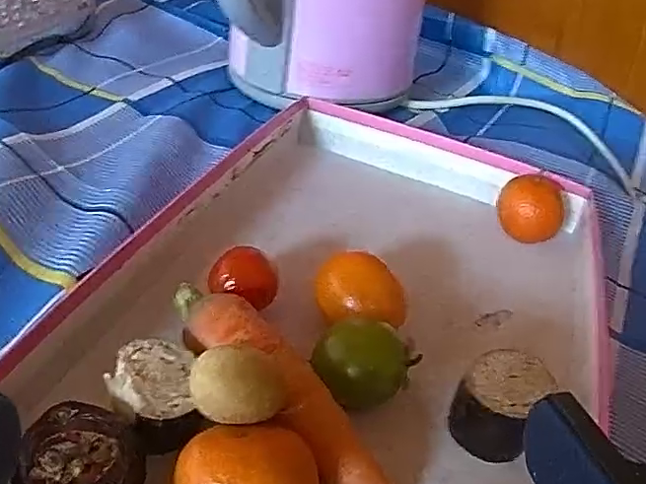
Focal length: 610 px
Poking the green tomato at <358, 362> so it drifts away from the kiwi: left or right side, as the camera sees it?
left
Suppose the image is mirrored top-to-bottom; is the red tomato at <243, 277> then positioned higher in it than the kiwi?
no
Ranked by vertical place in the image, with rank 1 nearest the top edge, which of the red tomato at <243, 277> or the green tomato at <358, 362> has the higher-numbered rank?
the green tomato
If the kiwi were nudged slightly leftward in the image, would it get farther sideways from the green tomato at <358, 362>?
yes
